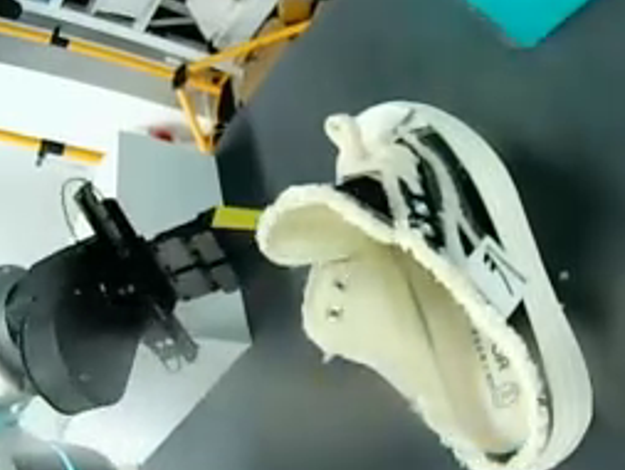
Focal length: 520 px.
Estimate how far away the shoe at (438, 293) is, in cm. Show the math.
Physical size ≈ 12.6 cm
Endpoints: (324, 358), (534, 241)
Apparent size = √((534 − 324)² + (358 − 241)²) = 240 px
Distance from the camera = focal length × physical size ÷ apparent size = 520 × 12.6 ÷ 240 = 27.3 cm
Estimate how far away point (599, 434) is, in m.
0.25
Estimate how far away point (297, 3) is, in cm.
186.5
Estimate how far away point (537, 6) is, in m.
0.27
